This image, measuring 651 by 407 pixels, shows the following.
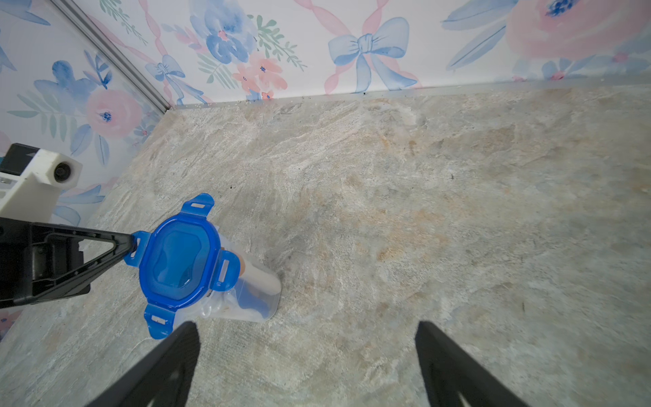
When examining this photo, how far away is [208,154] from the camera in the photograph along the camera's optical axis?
21.56 inches

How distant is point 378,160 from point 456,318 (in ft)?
0.774

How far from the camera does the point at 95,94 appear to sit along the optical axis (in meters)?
0.625

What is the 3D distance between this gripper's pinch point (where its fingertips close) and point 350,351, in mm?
216

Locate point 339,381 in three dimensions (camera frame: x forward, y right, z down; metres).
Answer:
(0.262, 0.033, 0.191)

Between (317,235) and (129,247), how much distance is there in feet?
0.761

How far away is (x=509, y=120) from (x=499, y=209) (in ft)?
0.486

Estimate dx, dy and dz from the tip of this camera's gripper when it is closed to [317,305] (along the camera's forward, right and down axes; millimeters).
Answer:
(213, 8, 78)

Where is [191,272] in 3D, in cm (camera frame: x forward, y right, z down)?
(20.7, -10.8, 5.9)

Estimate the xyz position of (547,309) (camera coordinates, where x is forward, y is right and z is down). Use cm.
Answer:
(23.6, 24.6, 10.3)

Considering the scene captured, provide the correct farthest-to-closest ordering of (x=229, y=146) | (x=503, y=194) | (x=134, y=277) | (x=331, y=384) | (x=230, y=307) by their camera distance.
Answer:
(x=229, y=146), (x=134, y=277), (x=503, y=194), (x=331, y=384), (x=230, y=307)

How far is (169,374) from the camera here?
7.6 centimetres

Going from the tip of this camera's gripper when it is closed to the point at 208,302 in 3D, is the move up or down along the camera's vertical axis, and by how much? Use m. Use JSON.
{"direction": "down", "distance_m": 0.033}

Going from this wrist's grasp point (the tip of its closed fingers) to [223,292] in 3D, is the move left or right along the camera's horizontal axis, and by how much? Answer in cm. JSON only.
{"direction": "left", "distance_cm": 8.4}

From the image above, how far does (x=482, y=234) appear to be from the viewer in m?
0.287

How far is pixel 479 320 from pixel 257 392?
10.68 inches

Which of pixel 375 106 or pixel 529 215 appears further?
pixel 375 106

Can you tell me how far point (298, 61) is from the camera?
19.17 inches

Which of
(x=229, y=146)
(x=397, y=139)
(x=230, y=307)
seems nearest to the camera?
(x=230, y=307)

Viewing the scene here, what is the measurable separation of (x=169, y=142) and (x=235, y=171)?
0.288 meters

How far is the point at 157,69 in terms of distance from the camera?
2.154 ft

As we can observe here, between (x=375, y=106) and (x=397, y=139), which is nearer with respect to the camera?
(x=397, y=139)

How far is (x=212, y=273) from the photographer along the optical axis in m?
0.207

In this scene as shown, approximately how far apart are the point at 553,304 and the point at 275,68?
58.1cm

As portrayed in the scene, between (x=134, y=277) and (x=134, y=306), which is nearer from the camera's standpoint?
(x=134, y=306)

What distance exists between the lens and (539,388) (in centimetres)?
21.3

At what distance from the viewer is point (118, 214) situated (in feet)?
1.814
